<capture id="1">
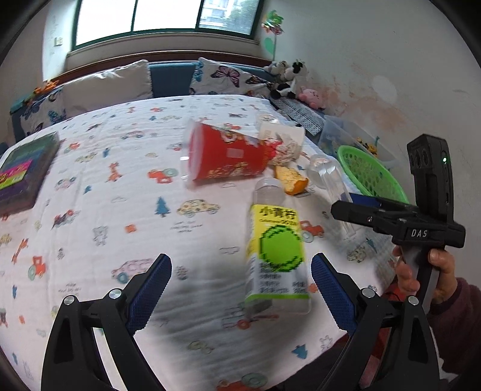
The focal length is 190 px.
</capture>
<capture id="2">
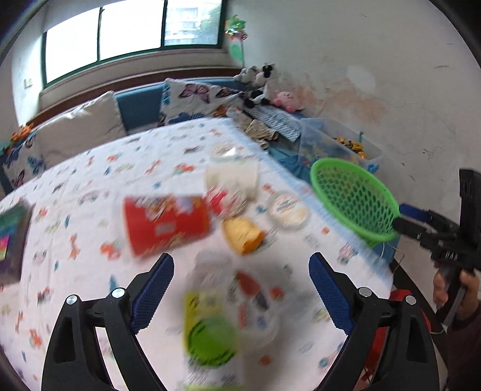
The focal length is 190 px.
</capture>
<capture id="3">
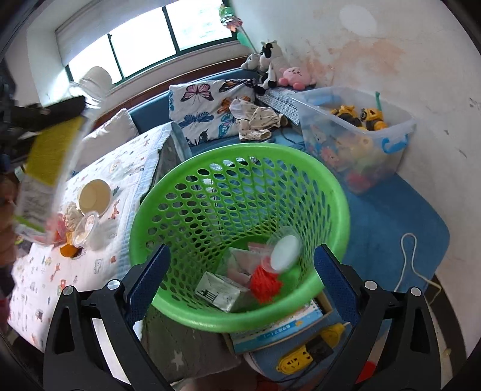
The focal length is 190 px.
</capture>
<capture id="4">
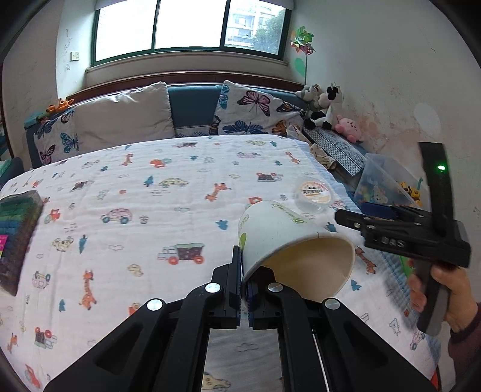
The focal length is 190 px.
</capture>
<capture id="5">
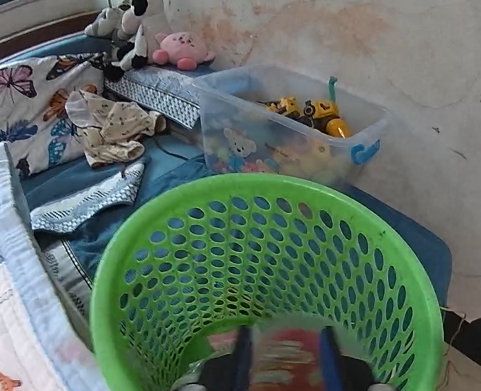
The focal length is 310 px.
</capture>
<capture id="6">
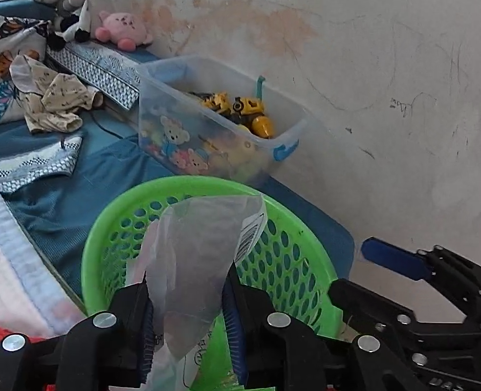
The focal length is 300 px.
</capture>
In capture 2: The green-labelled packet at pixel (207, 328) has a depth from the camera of 13.7 centimetres.
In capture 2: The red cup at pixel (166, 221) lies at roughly 19.7 centimetres from the camera.
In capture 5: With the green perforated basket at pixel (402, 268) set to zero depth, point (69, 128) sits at 63.8 centimetres.
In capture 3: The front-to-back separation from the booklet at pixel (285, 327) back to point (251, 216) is 10.8 centimetres.
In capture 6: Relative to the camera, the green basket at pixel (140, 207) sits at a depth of 31.9 centimetres.
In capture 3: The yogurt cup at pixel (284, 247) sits 35.1 centimetres from the camera.
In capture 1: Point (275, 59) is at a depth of 135.9 centimetres.
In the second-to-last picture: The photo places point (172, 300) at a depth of 31.6 centimetres.
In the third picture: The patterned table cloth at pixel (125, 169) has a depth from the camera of 39.7 centimetres.
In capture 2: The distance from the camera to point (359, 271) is 23.2 centimetres.
